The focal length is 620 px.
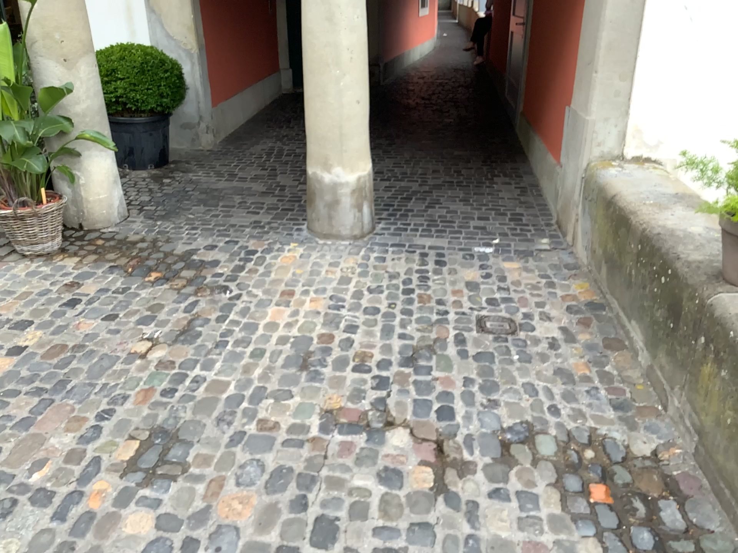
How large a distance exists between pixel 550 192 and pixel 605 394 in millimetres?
2169

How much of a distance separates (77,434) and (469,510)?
1.43 metres

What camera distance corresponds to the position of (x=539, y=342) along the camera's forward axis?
2895 mm

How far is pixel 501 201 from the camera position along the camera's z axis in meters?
4.55

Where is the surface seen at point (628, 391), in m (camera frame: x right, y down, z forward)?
(1.08, 0.47, 2.52)

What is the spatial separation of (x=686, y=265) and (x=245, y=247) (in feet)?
8.17

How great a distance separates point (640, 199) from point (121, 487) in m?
2.53

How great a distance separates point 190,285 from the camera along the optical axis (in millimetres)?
3404

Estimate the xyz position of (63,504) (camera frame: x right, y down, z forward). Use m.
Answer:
(-0.96, 0.73, 1.97)

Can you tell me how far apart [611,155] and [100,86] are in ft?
10.6

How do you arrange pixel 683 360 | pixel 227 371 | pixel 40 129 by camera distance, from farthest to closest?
pixel 40 129 → pixel 227 371 → pixel 683 360

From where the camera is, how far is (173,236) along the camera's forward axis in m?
4.04

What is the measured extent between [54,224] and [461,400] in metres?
2.66

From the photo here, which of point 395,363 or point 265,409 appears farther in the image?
point 395,363

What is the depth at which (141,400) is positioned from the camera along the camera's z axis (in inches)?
97.1

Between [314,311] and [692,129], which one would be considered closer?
[314,311]

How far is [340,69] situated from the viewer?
3.53 meters

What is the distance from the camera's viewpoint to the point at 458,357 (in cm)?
279

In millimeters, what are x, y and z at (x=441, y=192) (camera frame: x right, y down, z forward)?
(599, -641, 4719)

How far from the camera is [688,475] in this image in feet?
6.92

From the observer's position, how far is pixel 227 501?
1990 millimetres

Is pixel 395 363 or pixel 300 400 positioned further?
pixel 395 363

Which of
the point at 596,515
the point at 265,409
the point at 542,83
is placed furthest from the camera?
the point at 542,83
